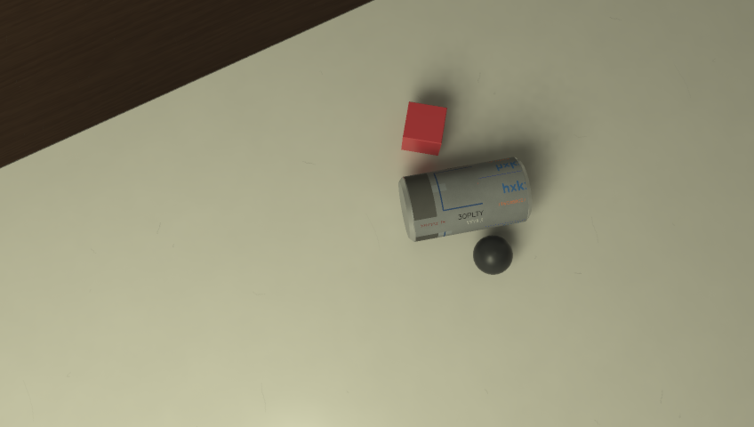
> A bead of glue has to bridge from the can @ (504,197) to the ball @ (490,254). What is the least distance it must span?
0.7 cm.
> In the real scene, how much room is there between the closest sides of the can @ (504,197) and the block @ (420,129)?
2.6 cm.
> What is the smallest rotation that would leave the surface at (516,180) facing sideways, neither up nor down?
87°.
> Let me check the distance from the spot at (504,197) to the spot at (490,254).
5.9 cm.
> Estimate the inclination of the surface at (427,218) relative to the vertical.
56°.
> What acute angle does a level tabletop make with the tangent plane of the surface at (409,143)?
90°.
